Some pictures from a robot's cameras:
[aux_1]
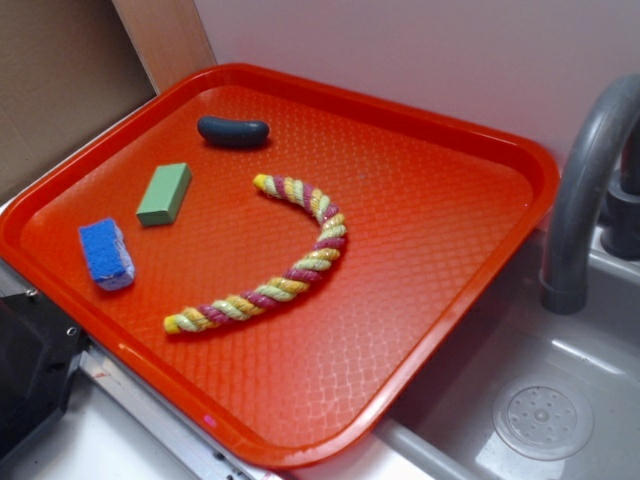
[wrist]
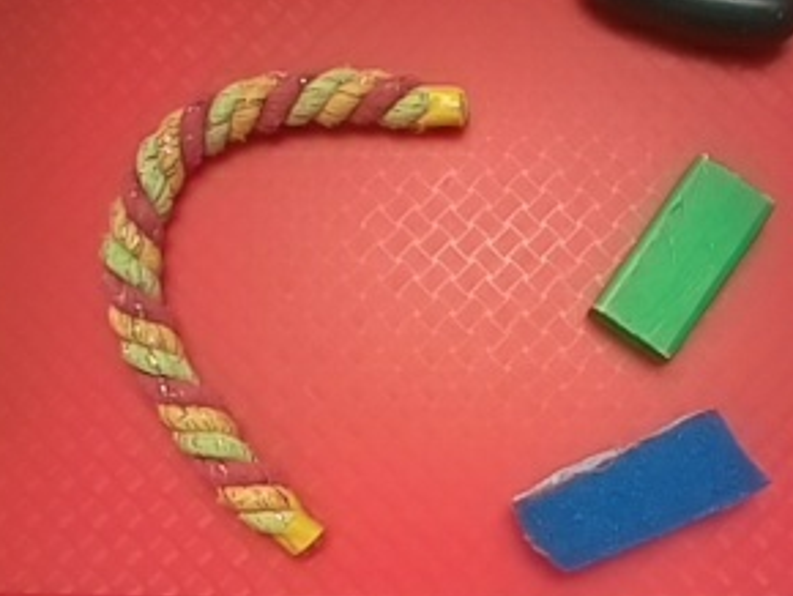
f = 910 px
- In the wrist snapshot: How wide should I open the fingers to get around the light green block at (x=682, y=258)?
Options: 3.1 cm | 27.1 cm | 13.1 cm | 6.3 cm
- 3.1 cm
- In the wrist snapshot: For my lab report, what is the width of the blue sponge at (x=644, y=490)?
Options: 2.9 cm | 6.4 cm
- 2.9 cm
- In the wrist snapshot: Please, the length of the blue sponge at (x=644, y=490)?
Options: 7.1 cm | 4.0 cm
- 7.1 cm
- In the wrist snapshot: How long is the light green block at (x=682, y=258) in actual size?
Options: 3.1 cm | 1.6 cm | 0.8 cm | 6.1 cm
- 6.1 cm
